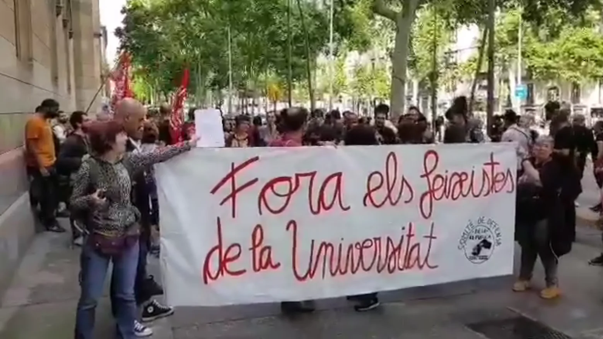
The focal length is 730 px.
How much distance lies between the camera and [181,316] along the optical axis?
19.3 ft

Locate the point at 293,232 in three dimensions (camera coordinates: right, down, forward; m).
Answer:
(-0.06, 0.45, 5.18)

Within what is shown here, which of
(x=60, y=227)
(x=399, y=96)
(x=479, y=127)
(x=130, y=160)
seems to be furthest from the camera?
(x=399, y=96)

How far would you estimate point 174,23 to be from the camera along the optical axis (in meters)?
39.1

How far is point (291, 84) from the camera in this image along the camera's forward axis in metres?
33.6

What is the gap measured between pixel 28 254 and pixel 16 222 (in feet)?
2.10

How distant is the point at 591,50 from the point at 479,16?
24306 millimetres

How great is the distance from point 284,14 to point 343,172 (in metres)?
24.1

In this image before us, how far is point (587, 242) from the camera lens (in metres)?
9.05

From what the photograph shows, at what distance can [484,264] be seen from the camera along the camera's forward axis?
6.02 metres

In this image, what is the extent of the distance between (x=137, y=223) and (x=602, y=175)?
22.5 feet

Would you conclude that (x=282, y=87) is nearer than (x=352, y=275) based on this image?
No

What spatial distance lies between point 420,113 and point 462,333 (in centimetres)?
562

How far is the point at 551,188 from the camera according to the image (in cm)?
627

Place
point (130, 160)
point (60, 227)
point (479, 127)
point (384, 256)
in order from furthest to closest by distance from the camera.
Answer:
point (479, 127) → point (60, 227) → point (384, 256) → point (130, 160)

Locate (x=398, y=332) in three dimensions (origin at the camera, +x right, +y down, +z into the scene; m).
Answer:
(0.73, 1.23, 5.48)

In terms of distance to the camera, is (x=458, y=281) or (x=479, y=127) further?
(x=479, y=127)

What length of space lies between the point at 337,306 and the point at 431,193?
1286 millimetres

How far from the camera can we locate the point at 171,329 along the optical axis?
5.57 metres

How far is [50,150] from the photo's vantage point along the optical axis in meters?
9.59

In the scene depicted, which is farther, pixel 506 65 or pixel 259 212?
pixel 506 65

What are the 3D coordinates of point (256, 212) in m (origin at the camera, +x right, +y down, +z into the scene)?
(-0.31, 0.29, 5.04)

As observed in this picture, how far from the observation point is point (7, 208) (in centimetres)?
784
